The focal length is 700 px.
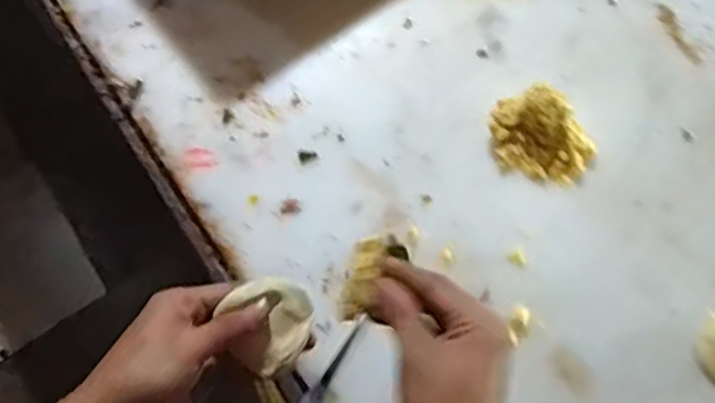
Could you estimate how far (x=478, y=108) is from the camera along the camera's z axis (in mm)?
766

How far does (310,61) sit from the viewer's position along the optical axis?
0.77 metres

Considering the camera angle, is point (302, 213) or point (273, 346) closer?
point (273, 346)

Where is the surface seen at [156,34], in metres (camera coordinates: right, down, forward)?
(-0.232, -0.193, 0.787)

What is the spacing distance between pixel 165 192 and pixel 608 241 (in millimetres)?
459

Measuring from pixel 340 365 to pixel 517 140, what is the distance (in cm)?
29.2

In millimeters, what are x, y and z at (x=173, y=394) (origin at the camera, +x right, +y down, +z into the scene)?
(-124, 128, 474)

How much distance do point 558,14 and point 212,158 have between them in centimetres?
42.5

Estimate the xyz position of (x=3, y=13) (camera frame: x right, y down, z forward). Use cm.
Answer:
(-100.4, -53.2, 190.3)

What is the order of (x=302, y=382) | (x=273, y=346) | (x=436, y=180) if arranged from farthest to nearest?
(x=436, y=180), (x=302, y=382), (x=273, y=346)

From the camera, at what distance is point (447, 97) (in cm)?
76.8

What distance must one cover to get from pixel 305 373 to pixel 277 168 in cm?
20.8

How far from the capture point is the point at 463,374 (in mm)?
454

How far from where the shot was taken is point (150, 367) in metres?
0.46

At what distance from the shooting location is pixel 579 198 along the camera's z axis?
74.0 centimetres

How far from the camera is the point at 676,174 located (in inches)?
29.18

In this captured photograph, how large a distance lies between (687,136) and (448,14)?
28.5 centimetres

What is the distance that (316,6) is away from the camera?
2.656 feet

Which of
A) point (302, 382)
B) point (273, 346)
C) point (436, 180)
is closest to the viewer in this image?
point (273, 346)

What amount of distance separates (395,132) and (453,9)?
0.17 m

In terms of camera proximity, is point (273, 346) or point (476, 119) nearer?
point (273, 346)

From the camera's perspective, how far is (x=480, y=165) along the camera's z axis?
2.453 ft
